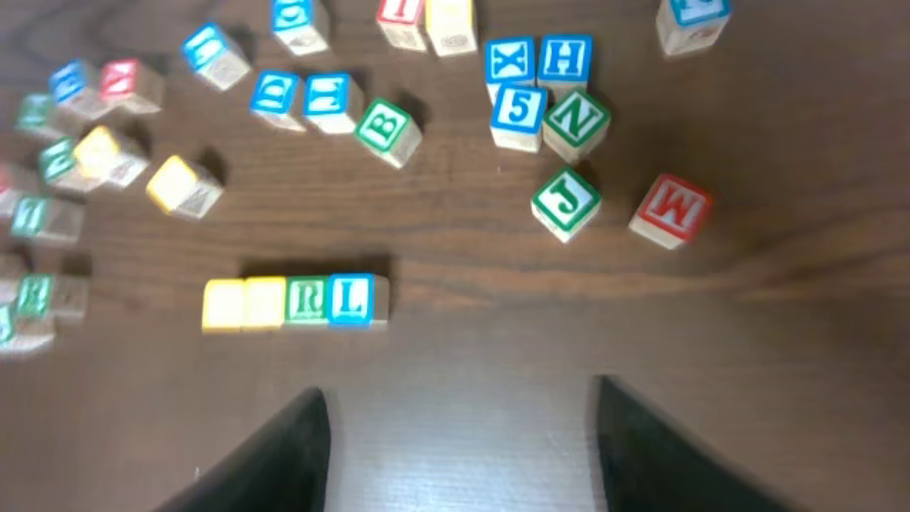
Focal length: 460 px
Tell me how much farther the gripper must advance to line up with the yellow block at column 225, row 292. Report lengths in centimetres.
19.5
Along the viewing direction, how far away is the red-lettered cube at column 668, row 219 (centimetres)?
25.3
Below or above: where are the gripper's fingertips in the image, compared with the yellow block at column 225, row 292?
below
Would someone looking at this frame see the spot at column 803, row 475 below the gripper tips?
yes
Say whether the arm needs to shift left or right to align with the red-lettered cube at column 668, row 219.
right
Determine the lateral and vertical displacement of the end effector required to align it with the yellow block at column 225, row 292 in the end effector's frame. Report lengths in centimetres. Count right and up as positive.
-15.1, -8.0
